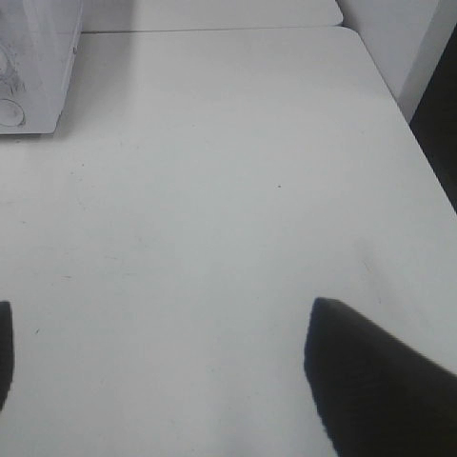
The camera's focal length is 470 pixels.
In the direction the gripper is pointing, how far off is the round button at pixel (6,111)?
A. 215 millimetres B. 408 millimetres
B
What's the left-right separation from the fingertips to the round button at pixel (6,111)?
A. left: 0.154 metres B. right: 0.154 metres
A
